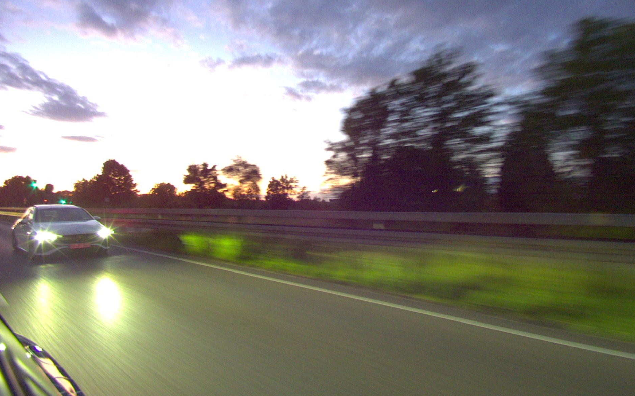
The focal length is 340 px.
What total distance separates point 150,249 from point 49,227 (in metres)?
2.90

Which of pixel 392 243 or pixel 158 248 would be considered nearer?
pixel 392 243

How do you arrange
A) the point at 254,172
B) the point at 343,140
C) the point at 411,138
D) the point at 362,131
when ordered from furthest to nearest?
the point at 254,172 > the point at 343,140 > the point at 362,131 > the point at 411,138

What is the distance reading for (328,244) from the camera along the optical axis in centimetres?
887

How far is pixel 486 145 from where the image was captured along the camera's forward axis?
65.2 feet

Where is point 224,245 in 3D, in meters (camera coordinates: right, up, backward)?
(-2.60, -1.30, -9.38)

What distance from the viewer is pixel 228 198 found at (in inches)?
1543

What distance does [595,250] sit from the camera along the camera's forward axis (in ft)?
17.4

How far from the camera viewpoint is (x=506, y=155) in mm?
20082

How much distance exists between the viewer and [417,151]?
2063 cm

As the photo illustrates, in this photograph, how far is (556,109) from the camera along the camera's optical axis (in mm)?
17561

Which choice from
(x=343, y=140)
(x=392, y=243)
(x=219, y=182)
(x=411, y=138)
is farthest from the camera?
(x=219, y=182)

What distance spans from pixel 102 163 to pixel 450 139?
254 feet

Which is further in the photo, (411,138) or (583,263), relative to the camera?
(411,138)

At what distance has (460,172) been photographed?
20.4 metres

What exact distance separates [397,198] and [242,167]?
17.4 m

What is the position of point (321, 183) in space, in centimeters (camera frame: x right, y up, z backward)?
(31, 114, -2625)

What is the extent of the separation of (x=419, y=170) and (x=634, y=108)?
12.0 m

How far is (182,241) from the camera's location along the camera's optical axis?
10.7m

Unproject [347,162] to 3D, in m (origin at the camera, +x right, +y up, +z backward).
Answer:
(2.20, 2.53, -24.48)

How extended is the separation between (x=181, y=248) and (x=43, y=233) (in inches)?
159

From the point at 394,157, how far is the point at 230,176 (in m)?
18.8

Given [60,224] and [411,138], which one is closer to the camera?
[60,224]
